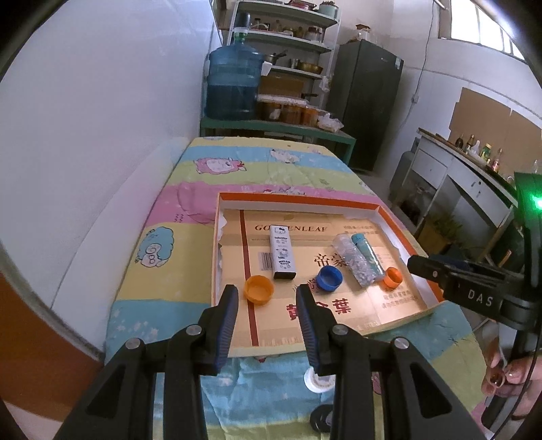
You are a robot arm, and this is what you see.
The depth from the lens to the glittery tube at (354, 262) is 25 centimetres.
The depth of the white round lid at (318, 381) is 14 centimetres.
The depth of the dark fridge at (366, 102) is 156 centimetres.
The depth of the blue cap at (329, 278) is 24 centimetres.
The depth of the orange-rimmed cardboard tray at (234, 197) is 31 centimetres.
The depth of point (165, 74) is 27 centimetres.
